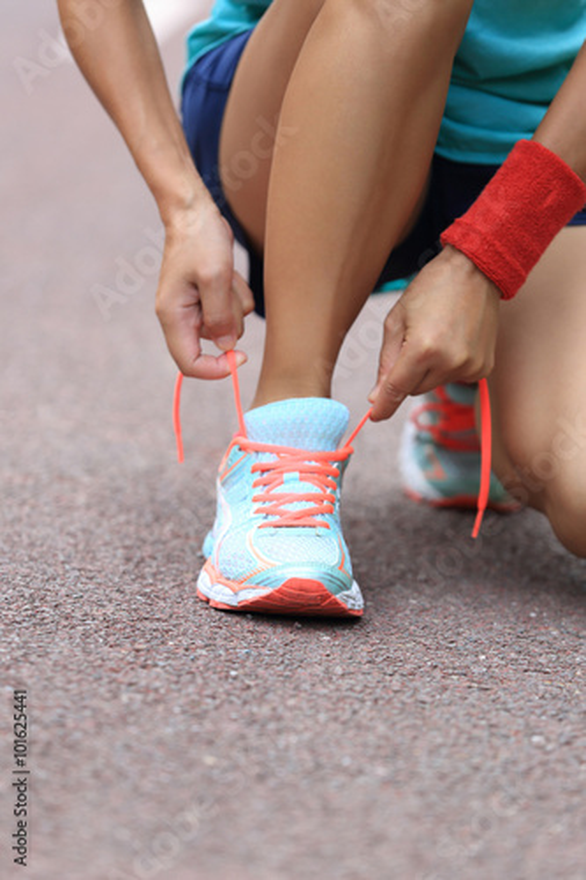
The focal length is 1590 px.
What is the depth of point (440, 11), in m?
0.98
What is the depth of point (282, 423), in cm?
100.5
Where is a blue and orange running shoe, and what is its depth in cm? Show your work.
Position in the image: (282, 514)
Opposite edges: (273, 611), (294, 400)
Size in the image = √((294 - 273)² + (611 - 400)²) = 212 px
Physical size ≈ 13.3 cm
Distance = focal length × physical size / size in the image = 1590 × 13.3 / 212 = 99.8 cm
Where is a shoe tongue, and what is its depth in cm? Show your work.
Position in the image: (300, 423)
Opposite edges: (247, 425), (347, 423)
Size in the image = √((347 - 247)² + (425 - 423)²) = 100 px
Physical size ≈ 6.4 cm
Distance = focal length × physical size / size in the image = 1590 × 6.4 / 100 = 101.8 cm
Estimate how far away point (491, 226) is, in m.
0.99
